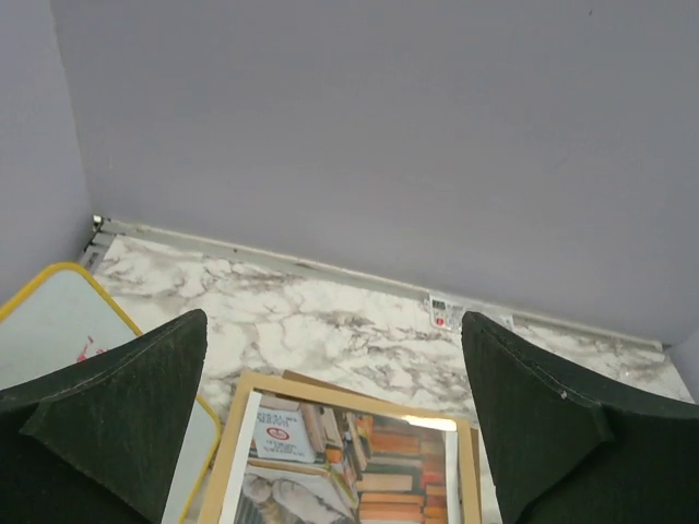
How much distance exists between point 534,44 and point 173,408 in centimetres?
55.2

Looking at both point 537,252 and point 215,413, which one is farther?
point 537,252

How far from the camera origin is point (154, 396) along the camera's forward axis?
0.109 meters

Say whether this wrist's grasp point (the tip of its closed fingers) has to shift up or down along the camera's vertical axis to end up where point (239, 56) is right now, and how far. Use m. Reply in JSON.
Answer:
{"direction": "up", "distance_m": 0.277}

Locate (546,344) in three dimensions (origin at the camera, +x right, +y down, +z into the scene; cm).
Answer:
(37.1, 14.8, 81.6)

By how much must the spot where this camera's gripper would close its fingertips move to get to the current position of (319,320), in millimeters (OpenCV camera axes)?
(-48, 67, 542)

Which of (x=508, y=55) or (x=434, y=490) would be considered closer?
(x=508, y=55)

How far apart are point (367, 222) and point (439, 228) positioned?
120 mm

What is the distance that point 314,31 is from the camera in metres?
0.496

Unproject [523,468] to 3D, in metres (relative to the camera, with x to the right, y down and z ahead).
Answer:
(0.039, 0.046, 0.097)

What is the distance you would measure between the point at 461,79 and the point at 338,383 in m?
0.445

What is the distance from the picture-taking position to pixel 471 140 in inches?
23.33

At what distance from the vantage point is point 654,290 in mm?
809

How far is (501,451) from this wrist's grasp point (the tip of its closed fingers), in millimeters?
66

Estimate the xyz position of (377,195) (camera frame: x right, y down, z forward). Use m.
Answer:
(0.037, -0.111, 0.666)

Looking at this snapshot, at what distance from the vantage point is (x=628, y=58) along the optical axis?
506 mm

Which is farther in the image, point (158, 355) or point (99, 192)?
point (99, 192)

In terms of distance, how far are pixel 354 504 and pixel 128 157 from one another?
0.573 meters

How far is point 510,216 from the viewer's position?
0.689 metres

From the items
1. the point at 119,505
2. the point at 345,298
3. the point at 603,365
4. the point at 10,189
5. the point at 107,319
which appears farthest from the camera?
the point at 603,365

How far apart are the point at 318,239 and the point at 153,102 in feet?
1.046

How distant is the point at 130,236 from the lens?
2.278 ft

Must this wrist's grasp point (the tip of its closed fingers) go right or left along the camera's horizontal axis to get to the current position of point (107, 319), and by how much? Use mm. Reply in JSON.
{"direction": "left", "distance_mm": 214}

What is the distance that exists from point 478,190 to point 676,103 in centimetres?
26.6

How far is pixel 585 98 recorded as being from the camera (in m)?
0.544

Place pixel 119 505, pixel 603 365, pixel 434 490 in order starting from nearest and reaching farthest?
pixel 119 505 < pixel 434 490 < pixel 603 365

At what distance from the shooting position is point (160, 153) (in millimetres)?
622
